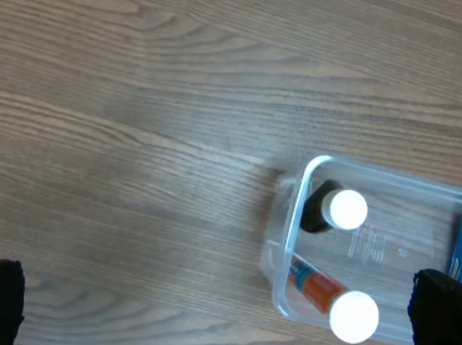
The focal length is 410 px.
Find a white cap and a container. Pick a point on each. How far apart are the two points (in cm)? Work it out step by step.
White cap: at (354, 308), depth: about 27.1 cm
Container: at (371, 256), depth: about 42.4 cm
Gap in the image plane: about 7.0 cm
Depth gap = 42.4 - 27.1 = 15.3 cm
Straight-line distance = sqrt(gap in the image plane^2 + depth gap^2) = sqrt(7.0^2 + 15.3^2) = 16.8 cm
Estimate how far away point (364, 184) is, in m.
0.404
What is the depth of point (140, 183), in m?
0.398
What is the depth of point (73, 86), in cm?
39.8
